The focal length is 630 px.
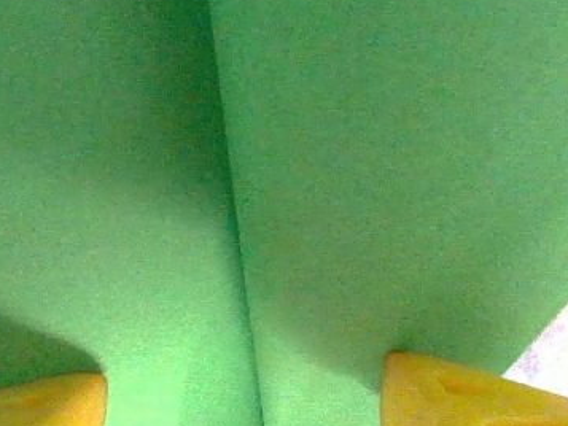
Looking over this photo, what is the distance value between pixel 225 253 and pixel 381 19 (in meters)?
0.04

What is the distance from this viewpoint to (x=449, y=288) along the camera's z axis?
0.330ft

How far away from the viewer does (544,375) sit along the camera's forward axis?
10.41 inches

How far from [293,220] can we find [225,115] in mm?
19

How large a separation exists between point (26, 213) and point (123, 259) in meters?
0.01

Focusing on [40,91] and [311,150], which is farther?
[311,150]

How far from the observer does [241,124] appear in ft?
0.25

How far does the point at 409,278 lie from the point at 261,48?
44mm

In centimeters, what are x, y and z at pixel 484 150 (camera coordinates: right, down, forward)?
(2.8, -0.9, 9.1)

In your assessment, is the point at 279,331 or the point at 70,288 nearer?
the point at 70,288

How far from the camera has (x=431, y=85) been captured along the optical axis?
0.272 feet

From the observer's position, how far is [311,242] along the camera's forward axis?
0.296 ft

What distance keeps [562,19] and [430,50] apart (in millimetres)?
23

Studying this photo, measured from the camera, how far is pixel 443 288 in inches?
3.95

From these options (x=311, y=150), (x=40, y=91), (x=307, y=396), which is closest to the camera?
(x=40, y=91)

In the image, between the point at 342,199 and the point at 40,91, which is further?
the point at 342,199

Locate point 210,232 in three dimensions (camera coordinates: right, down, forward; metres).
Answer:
(-0.010, 0.003, 0.084)

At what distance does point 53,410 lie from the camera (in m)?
0.08

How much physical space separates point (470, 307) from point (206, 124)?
0.180 ft

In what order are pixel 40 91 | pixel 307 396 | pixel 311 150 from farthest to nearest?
1. pixel 307 396
2. pixel 311 150
3. pixel 40 91

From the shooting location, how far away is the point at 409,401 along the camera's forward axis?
3.31 inches

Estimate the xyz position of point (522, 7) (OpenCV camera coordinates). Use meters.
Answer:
(0.032, -0.028, 0.084)

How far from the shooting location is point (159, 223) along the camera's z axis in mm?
78
